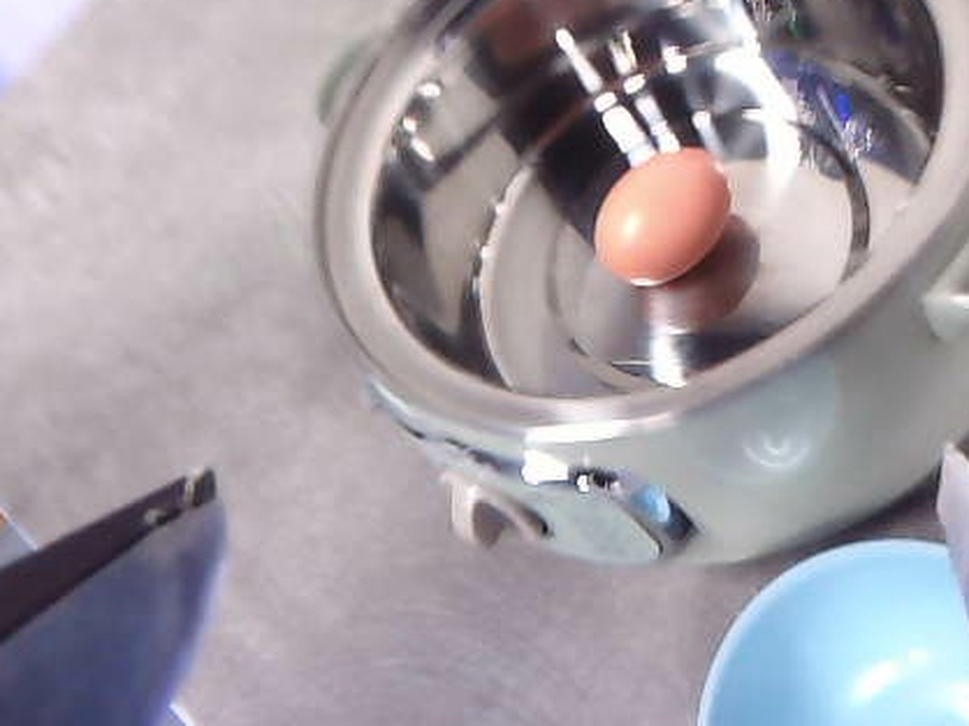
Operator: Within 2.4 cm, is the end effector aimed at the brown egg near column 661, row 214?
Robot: no
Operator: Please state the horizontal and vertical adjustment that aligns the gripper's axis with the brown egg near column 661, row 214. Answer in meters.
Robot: right 0.025 m / down 0.036 m
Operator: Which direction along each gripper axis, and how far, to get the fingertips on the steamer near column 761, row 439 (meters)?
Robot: right 0.047 m / down 0.070 m / forward 0.140 m
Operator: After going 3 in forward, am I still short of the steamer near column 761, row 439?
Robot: yes
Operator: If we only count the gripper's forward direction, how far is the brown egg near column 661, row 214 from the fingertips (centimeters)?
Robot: about 24.7 cm
